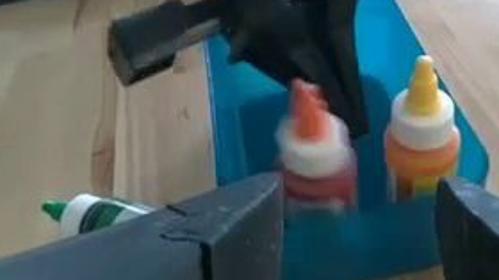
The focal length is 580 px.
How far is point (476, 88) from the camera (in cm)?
40.6
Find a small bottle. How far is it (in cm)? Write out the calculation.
Pixel: (421, 136)
Opposite edges: (389, 128), (455, 128)
Size in the image = 455 - 389 = 66 px
Actual size ~ 2.9 cm
Distance = focal length * actual size / size in the image = 580 * 2.9 / 66 = 25.5 cm
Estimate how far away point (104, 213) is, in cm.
30.6
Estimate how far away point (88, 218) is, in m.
0.304
